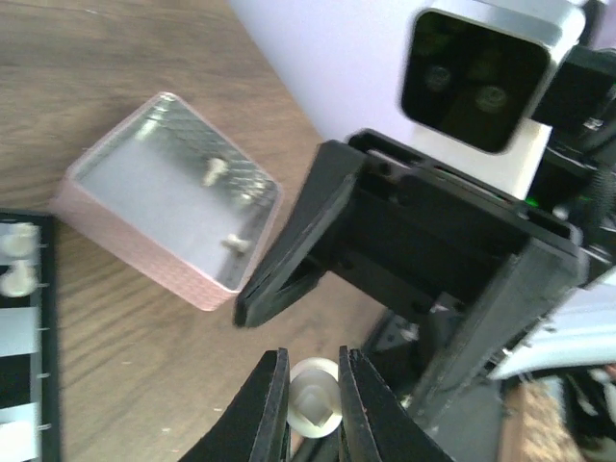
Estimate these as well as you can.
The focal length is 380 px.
lens-to-surface at [29, 283] distance: 262 mm.
estimated depth of the surface at [452, 271]: 156 mm.
est. distance the surface at [30, 316] to the surface at [591, 382]: 1269 mm.
larger camera distance the surface at [30, 316] or the surface at [321, 98]: The surface at [321, 98].
